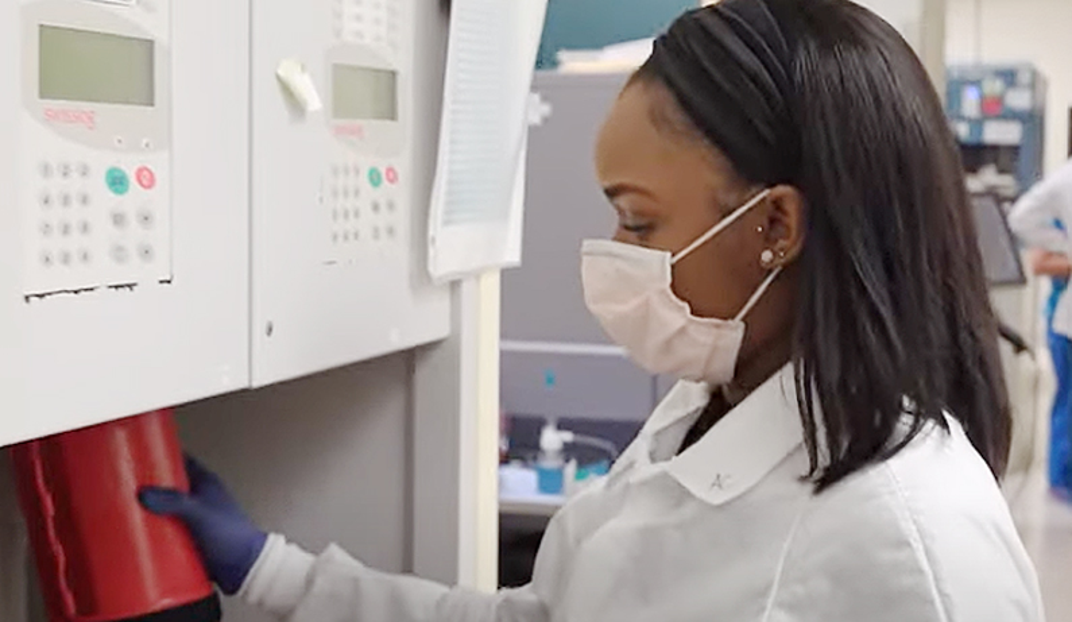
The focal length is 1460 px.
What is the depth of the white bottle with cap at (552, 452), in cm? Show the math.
Edges: (550, 418), (550, 495)
Actual size ≈ 14.2 cm
Size in pixels = 495 − 418 = 77 px
Depth = focal length × actual size ÷ size in pixels = 1460 × 14.2 ÷ 77 = 269.2 cm
